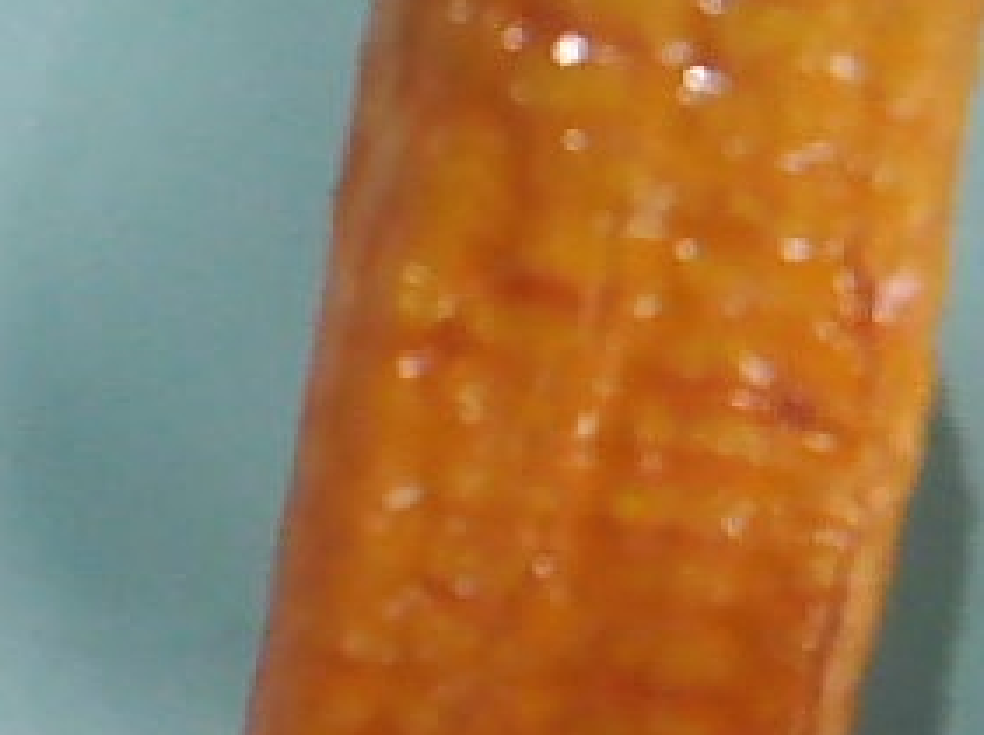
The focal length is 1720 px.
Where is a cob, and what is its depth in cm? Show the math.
Position in the image: (621, 390)
Edge pixels: (287, 513), (878, 614)
Size in the image = √((878 − 287)² + (614 − 513)²) = 600 px
True size ≈ 3.3 cm
Distance = focal length × true size ÷ size in the image = 1720 × 3.3 ÷ 600 = 9.5 cm
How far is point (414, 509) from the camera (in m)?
0.09
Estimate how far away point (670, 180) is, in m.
0.09
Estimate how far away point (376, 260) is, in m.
0.09
